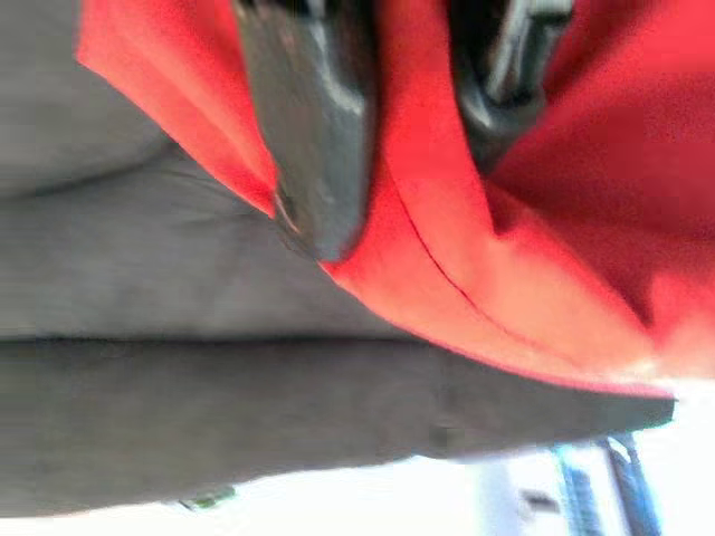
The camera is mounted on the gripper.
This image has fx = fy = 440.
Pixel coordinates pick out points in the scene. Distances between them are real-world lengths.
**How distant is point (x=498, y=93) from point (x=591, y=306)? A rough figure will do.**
4 centimeters

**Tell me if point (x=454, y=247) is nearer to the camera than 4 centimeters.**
no

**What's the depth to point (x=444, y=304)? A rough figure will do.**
7 centimeters

